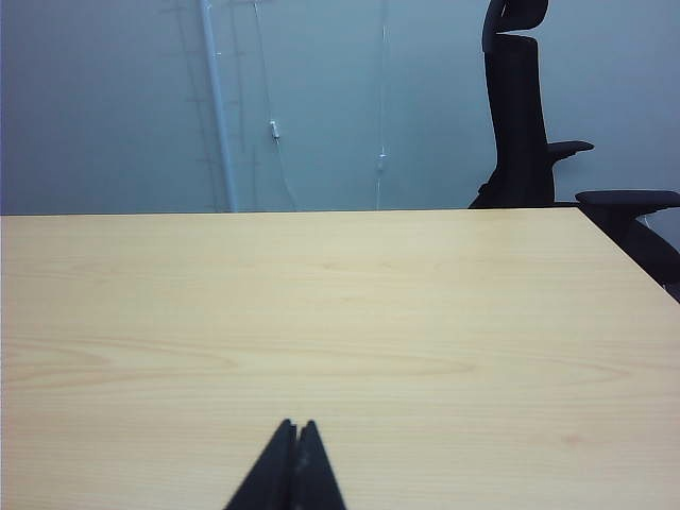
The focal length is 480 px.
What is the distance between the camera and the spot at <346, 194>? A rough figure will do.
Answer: 2.2 metres.
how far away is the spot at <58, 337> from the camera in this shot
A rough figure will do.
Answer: 0.5 metres.
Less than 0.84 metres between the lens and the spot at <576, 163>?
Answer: No.
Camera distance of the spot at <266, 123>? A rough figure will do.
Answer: 2.1 metres.
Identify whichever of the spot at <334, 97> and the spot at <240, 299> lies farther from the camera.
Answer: The spot at <334, 97>.
